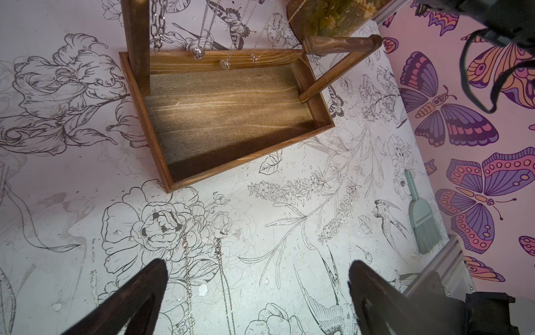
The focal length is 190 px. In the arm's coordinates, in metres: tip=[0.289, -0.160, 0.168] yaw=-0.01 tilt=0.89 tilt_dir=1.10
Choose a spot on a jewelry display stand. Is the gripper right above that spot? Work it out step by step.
Jewelry display stand: pixel (218, 117)
Where the gripper would land: (195, 245)
Error right in the image ≈ 0.015 m
Error up in the image ≈ 0.163 m
Image right, in the arm's axes = (cos(yaw), sin(yaw)) = (cos(-0.01), sin(-0.01)) = (1.000, -0.010)
Image up, in the arm's axes = (-sin(yaw), cos(yaw)) = (0.010, 1.000)
Move = error right × image right + error up × image up = 0.015 × (1.000, -0.010) + 0.163 × (0.010, 1.000) = (0.017, 0.163) m
Goal = tip + move = (0.289, -0.160) + (0.017, 0.163) = (0.306, 0.003) m
Distance to move = √(0.017² + 0.163²) = 0.164 m
Lined up (within 0.02 m)? 0.164 ≥ 0.02, so no
